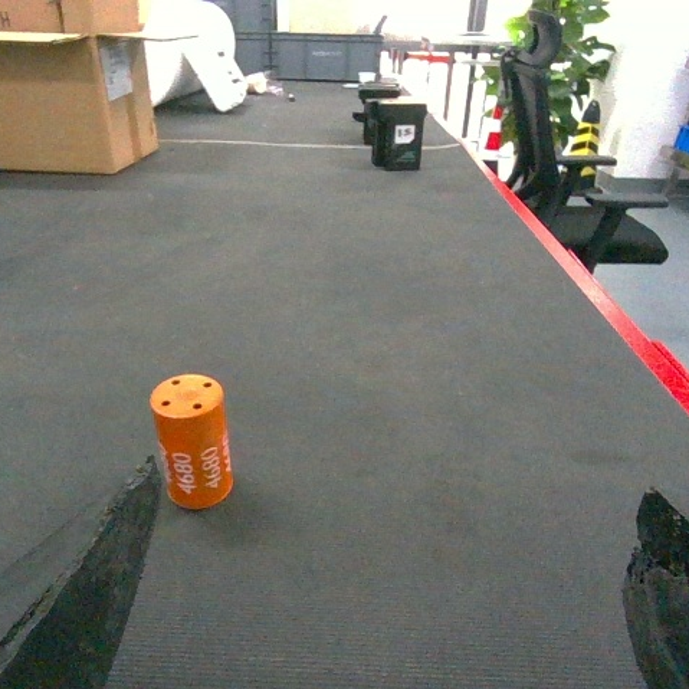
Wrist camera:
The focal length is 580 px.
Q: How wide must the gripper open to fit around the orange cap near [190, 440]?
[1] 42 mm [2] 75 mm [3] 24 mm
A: 1
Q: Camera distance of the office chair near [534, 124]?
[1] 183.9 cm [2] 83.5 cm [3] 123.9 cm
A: 1
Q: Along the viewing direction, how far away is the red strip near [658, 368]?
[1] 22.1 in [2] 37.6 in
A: 1
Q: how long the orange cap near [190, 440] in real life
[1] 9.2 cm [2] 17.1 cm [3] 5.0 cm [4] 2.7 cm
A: 1
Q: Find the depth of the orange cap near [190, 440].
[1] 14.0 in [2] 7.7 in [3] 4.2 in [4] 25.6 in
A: 1
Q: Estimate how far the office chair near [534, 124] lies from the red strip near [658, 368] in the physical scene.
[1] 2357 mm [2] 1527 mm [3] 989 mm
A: 2
